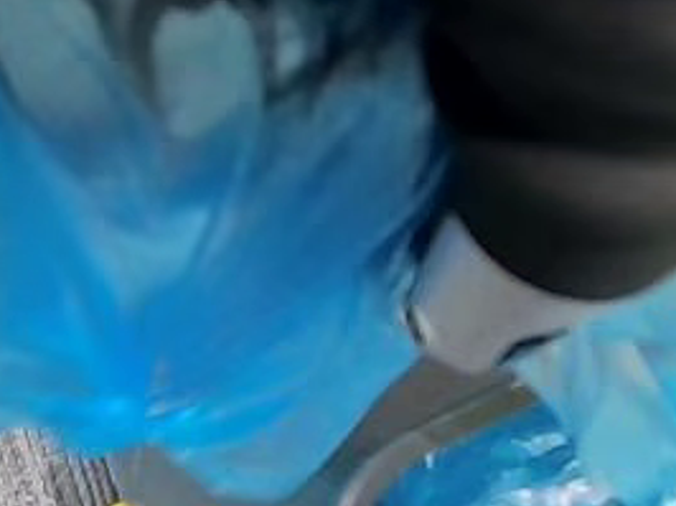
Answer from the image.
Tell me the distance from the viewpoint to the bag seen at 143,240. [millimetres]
approximately 91 millimetres
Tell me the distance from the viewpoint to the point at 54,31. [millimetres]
approximately 84 millimetres
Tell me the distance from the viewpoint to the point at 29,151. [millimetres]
approximately 88 millimetres
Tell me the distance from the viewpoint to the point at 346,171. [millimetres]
approximately 87 millimetres
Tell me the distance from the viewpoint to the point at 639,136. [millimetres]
approximately 63 millimetres
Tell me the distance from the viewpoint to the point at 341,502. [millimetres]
approximately 183 millimetres
